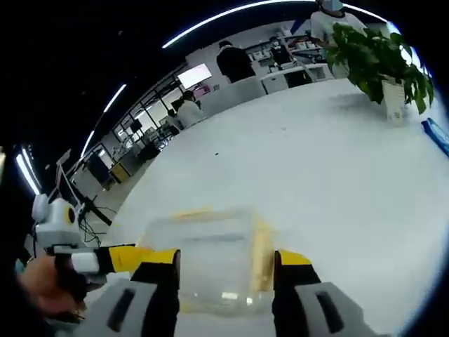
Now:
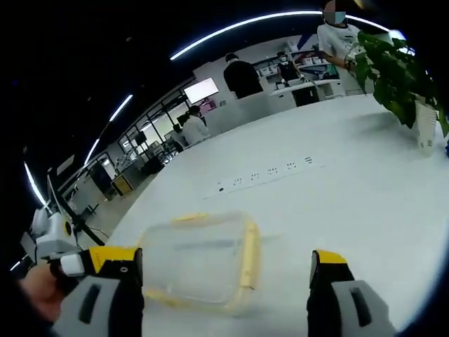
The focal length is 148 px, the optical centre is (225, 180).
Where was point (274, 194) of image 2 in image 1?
[257, 153]
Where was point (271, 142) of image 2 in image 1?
[258, 118]
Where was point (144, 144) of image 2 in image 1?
[139, 131]
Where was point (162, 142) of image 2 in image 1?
[157, 127]
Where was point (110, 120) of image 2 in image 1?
[104, 111]
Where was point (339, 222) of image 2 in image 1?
[303, 165]
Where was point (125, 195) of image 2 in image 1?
[124, 182]
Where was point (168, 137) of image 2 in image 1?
[163, 123]
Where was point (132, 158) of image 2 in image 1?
[128, 146]
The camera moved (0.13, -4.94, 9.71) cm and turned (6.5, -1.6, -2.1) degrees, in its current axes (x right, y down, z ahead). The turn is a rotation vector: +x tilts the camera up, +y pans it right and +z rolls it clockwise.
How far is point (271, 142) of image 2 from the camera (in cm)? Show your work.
Same point in image 1: (258, 118)
Lens distortion: too large to triangulate
Depth ~ 44.7 cm
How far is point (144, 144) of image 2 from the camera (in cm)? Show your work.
Same point in image 1: (139, 131)
Lens distortion: too large to triangulate
Depth ~ 488.0 cm
